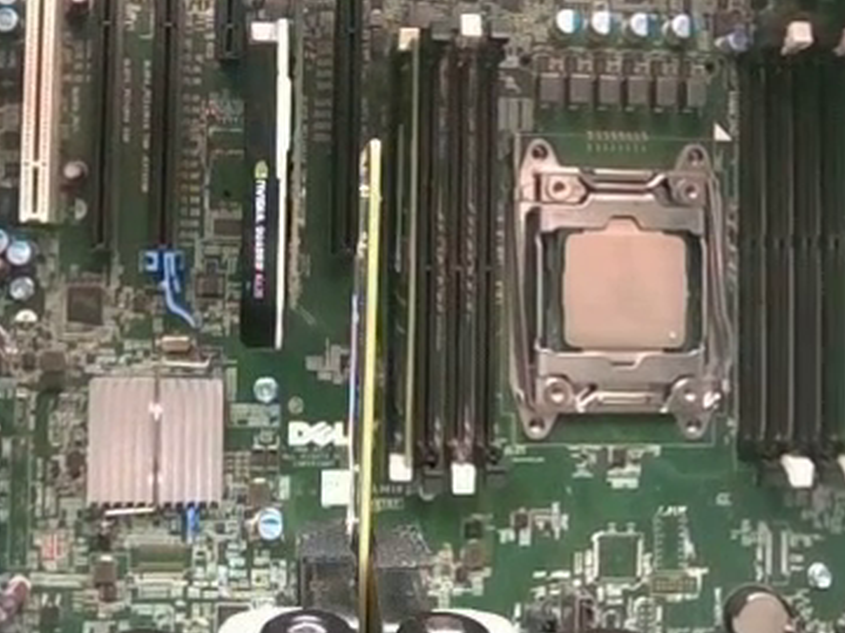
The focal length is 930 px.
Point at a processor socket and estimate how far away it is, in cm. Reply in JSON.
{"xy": [627, 291], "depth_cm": 31.8}
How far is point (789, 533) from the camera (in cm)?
32.4
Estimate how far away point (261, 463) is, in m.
0.313
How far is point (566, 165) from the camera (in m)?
0.325
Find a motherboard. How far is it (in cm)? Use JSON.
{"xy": [139, 552], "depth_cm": 31.1}
